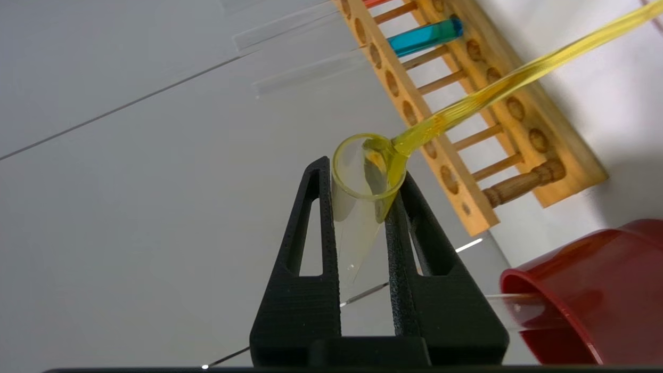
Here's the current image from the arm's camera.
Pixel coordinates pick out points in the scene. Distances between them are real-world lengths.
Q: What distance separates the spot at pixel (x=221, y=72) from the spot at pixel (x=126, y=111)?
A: 16 cm
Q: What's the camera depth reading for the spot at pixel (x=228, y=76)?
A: 53 cm
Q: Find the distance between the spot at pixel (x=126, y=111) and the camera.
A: 52 cm
